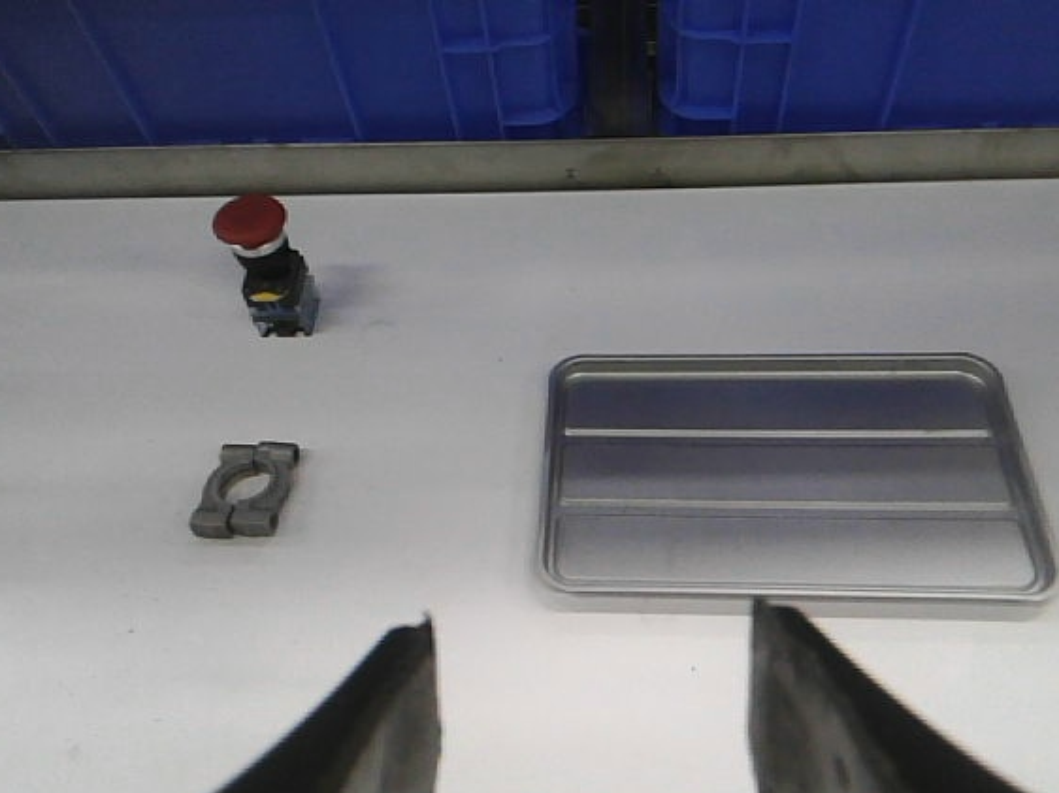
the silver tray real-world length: 9.1 in
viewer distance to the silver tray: 18.1 in
